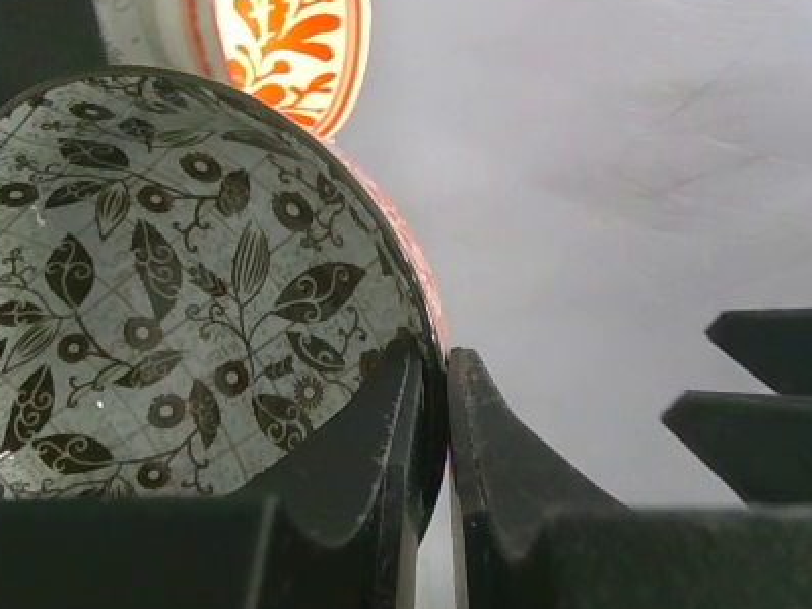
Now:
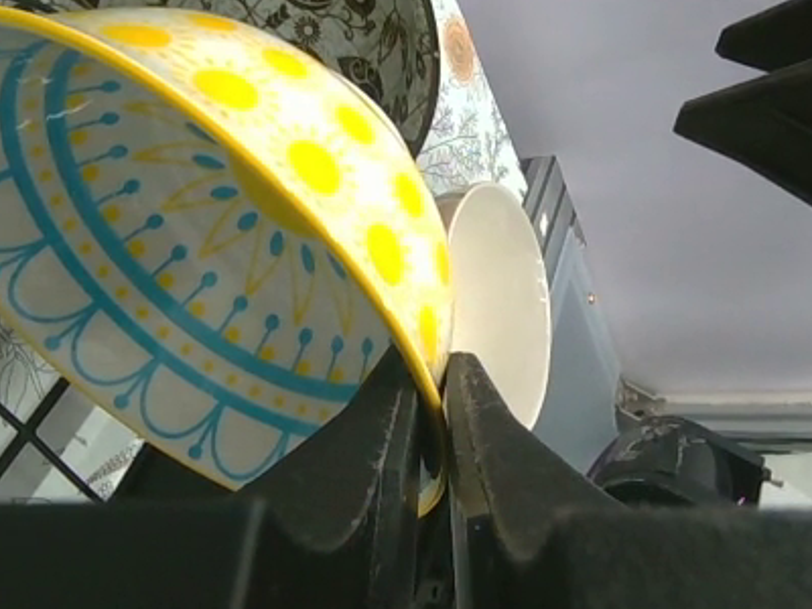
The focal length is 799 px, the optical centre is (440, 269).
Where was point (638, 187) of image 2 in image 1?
hidden
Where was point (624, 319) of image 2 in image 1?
[442, 565]
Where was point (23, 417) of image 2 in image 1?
out of view
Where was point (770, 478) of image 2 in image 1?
out of view
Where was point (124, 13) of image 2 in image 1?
moved
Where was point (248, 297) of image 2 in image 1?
out of view
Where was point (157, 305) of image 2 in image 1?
out of view
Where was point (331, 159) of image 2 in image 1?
out of view
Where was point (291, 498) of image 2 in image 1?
on the gripper
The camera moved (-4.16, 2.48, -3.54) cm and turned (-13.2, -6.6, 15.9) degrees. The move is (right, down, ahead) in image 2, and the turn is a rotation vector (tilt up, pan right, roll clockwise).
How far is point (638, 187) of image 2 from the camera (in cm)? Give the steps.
Same point in image 1: hidden, so can't triangulate
Estimated depth ≈ 60.9 cm
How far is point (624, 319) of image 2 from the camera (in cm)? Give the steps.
Same point in image 1: (442, 565)
Lens distortion: small
With the camera's turn undone = (442, 565) rotated by (13.2, 6.6, -15.9) degrees = (584, 350)
Shift in x = 584 − 624 = -40 px
Pixels from centre = 584 − 440 = 144 px
Depth = (focal length × move right − pixels from centre × move ahead) ÷ shift = (799 × (-4.16) − 144 × (-3.54)) ÷ (-40) = (-3323.84 − (-509.76)) ÷ (-40) = -2814.08 ÷ (-40) = 70.4 cm
